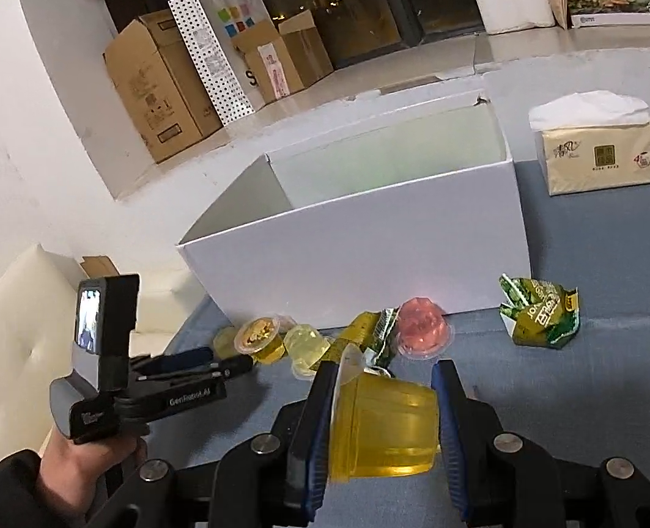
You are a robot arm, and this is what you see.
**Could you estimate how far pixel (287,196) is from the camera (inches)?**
about 19.7 inches

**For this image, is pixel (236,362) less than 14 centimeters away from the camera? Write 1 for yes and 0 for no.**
0

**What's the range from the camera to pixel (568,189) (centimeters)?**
about 32.9 centimeters

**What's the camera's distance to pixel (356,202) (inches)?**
about 9.5 inches

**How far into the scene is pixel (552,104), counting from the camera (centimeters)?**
about 29.9 centimeters

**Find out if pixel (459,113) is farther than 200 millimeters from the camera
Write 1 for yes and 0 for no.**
1

